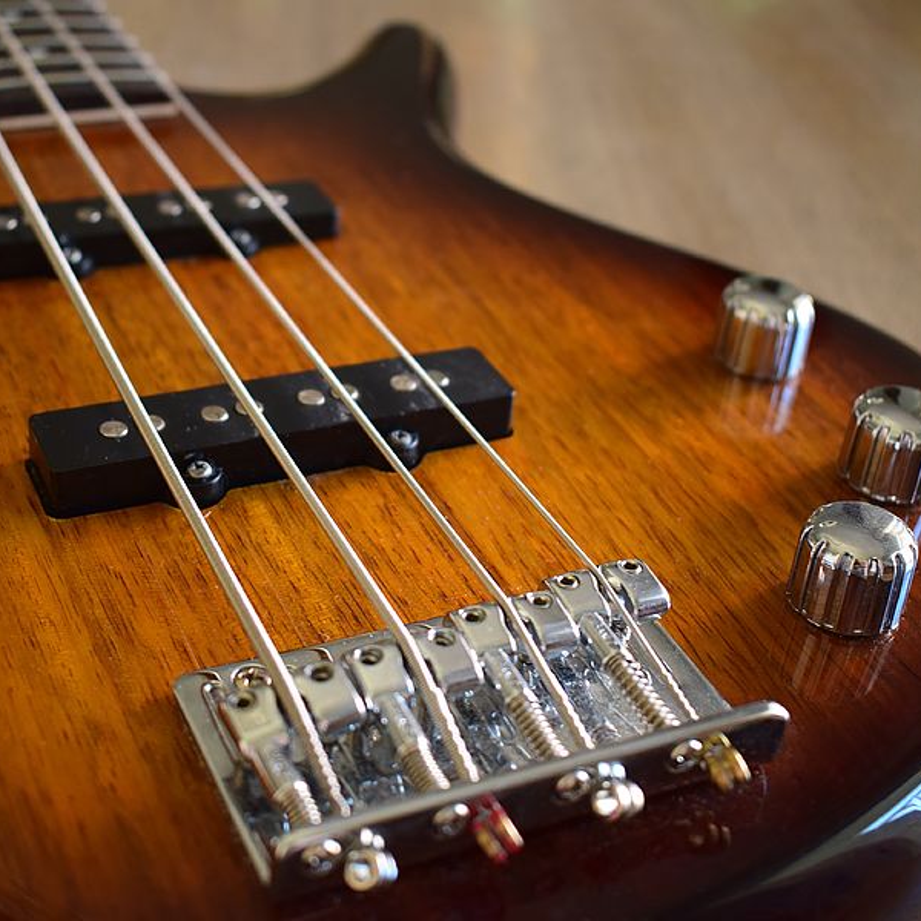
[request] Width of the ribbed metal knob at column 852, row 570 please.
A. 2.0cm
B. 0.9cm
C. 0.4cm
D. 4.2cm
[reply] A. 2.0cm
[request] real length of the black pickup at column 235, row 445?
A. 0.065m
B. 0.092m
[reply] B. 0.092m
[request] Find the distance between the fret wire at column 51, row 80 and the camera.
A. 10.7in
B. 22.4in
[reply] B. 22.4in
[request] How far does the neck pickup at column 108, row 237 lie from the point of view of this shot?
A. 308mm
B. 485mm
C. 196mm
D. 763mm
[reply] B. 485mm
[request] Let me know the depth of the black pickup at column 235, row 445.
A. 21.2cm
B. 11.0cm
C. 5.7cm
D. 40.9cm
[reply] D. 40.9cm
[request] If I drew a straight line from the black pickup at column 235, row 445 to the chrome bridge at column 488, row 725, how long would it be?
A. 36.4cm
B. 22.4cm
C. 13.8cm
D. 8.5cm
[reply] D. 8.5cm
